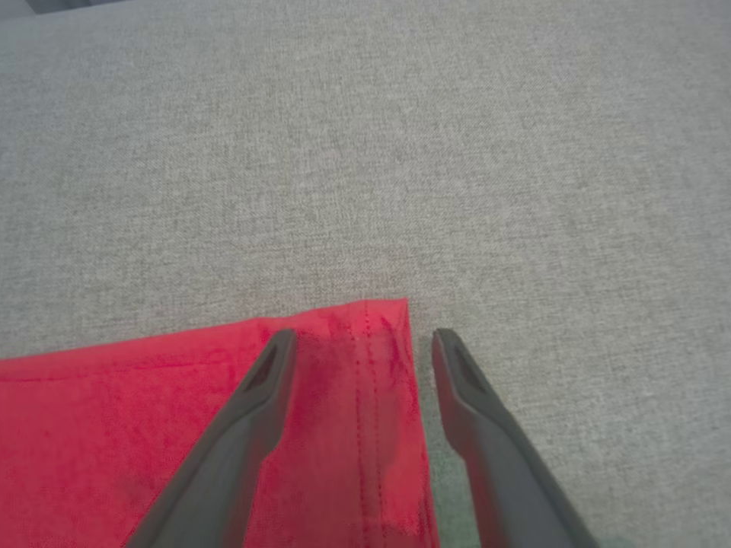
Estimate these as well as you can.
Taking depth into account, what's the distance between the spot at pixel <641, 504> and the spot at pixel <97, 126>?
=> 22.3 cm.
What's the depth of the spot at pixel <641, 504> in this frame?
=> 10.4 cm.
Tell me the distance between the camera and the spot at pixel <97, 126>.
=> 14.0 cm.
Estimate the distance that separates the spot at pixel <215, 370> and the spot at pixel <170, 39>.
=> 14.3 cm.
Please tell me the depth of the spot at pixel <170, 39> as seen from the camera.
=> 16.1 cm.
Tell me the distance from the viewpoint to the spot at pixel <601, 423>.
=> 11.1 cm.
